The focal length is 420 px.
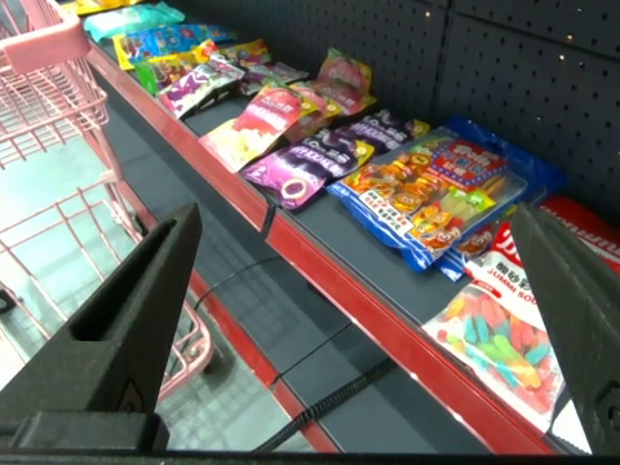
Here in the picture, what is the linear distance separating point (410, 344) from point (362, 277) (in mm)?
89

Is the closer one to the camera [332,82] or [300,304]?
[332,82]

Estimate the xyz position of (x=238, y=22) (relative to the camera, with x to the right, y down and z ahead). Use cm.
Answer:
(-16.1, -47.6, 97.1)

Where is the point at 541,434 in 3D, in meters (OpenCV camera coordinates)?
(0.185, 0.161, 0.333)

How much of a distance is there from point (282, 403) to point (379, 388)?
188mm

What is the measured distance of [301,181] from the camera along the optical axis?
549 mm

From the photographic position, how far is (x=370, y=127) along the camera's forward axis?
638 mm

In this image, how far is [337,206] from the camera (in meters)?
0.533

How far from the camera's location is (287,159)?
1.920 ft

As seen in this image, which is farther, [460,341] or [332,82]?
[332,82]

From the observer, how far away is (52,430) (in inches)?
2.54

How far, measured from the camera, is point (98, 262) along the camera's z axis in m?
1.192

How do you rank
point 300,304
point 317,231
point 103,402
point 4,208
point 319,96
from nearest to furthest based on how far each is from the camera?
point 103,402
point 317,231
point 319,96
point 300,304
point 4,208

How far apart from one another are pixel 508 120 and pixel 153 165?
3.475ft

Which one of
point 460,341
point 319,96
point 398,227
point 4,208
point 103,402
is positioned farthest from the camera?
point 4,208

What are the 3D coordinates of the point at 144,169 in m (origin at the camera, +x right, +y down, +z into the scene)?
(-0.500, -0.189, 1.307)

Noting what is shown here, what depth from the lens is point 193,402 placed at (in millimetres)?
909

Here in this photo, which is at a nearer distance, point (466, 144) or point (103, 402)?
point (103, 402)

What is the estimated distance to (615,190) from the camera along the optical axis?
48.7 cm

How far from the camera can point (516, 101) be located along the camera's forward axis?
53.3 cm

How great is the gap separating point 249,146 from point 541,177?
389 mm

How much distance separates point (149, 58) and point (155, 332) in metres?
0.878

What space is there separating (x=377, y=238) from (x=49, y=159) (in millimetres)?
1518
